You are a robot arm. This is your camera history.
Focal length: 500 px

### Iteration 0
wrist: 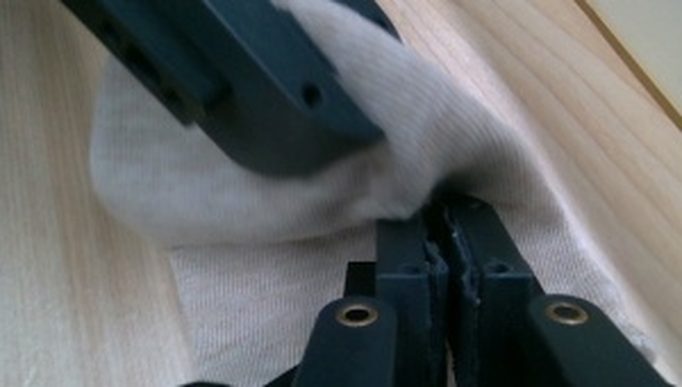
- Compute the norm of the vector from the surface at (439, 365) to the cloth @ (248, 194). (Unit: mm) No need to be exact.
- 47 millimeters
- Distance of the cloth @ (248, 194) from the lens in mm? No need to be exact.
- 96 millimeters

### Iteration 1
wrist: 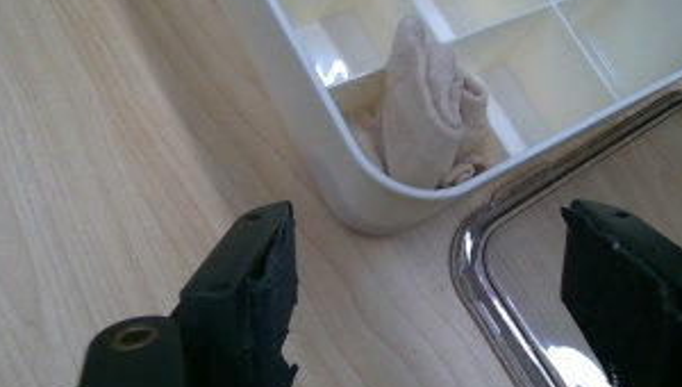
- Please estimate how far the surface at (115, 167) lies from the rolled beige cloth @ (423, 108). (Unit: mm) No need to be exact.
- 130 millimeters
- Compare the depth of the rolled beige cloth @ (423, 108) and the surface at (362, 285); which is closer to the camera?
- the rolled beige cloth @ (423, 108)
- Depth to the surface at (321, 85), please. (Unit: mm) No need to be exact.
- 151 millimeters
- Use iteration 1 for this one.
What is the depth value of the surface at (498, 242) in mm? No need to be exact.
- 227 millimeters
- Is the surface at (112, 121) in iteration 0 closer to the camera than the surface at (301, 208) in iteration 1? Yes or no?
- yes
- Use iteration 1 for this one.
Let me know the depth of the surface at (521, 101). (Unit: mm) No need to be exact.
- 248 millimeters
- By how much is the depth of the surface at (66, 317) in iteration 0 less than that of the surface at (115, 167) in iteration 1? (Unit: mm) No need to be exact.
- 100 millimeters
